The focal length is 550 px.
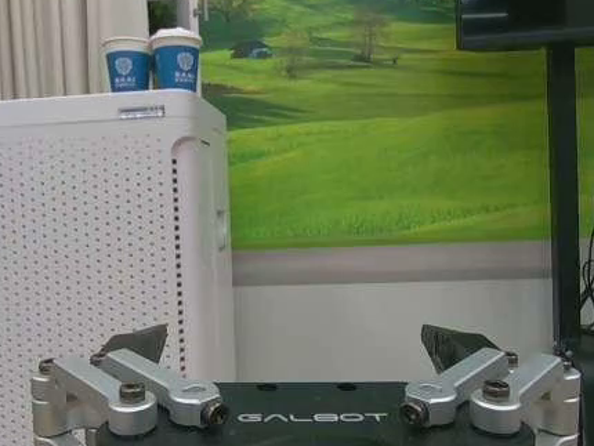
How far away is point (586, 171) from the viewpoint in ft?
3.930

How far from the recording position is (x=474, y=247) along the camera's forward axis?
1226 mm

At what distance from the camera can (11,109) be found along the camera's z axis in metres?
0.797

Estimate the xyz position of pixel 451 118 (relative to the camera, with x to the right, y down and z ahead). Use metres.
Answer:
(0.338, -0.232, 1.215)

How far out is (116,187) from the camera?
0.791 m

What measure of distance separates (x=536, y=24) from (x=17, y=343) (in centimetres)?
101.3

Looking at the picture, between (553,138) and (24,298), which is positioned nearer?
(24,298)

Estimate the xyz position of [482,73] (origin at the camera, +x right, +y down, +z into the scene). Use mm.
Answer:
(405, -327, 1204)

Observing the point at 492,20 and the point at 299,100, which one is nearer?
the point at 492,20

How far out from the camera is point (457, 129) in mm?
1215

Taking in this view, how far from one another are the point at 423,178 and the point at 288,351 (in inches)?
19.75

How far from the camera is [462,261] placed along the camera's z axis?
4.037ft

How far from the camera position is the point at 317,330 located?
4.157ft

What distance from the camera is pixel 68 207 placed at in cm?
79.9

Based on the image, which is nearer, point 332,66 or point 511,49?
point 511,49

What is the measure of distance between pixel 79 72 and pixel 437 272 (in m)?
0.901

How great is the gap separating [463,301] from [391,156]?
0.360 m

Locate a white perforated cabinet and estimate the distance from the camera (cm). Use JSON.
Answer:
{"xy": [29, 287], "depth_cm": 81.2}
